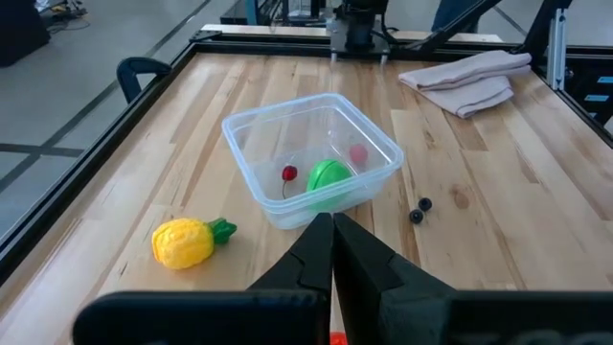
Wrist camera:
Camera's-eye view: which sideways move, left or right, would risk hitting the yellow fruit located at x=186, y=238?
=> left
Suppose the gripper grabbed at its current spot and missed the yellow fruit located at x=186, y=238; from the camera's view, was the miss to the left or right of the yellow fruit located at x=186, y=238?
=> right
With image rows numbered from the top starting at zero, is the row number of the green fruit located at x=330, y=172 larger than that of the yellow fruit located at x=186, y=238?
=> no
